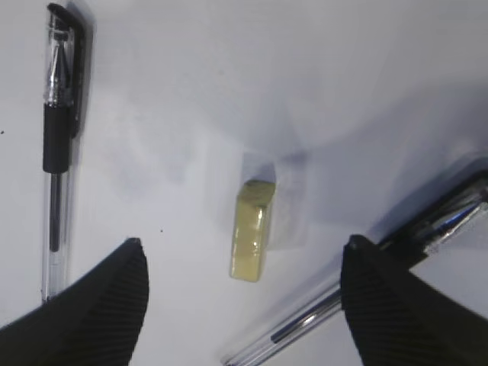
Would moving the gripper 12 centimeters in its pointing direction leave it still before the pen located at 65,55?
no
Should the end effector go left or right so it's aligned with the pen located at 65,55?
left
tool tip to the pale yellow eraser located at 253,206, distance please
1.6 centimeters
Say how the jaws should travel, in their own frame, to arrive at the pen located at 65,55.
6.8 centimeters left; 5.3 centimeters up; 5.5 centimeters forward
